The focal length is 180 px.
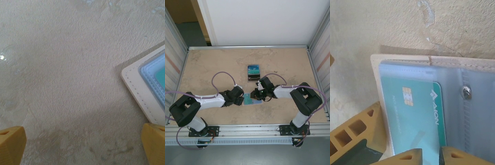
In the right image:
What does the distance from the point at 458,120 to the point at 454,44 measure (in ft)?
0.13

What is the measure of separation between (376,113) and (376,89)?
0.03 m

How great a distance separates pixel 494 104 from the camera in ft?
0.24

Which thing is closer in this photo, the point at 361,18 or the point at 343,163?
the point at 343,163

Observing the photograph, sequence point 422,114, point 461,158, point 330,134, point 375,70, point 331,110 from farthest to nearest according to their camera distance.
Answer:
point 331,110 > point 375,70 > point 330,134 > point 422,114 > point 461,158

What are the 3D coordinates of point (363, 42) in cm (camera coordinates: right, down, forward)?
(-4.2, -3.4, 16.3)

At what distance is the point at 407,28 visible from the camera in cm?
10.9

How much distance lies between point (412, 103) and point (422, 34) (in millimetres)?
40

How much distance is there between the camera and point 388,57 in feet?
0.43

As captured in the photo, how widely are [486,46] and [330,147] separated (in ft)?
0.39

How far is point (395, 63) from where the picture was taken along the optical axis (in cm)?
11.5

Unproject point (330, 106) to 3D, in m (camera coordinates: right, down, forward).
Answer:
(-0.148, 0.044, 0.341)

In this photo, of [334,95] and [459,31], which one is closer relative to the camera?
[459,31]

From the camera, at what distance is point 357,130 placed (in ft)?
0.45

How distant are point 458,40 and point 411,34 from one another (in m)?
0.03

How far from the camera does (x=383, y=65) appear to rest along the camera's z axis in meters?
0.12

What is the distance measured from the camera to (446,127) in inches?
3.74

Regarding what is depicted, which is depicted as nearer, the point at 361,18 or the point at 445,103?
the point at 445,103

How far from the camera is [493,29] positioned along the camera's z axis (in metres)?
0.07

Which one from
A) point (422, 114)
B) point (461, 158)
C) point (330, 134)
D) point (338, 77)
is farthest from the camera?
point (338, 77)

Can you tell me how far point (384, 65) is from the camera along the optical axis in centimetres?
12.2

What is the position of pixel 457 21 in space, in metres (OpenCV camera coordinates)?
(0.020, -0.027, 0.080)

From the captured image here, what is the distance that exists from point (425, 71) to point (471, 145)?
0.147ft
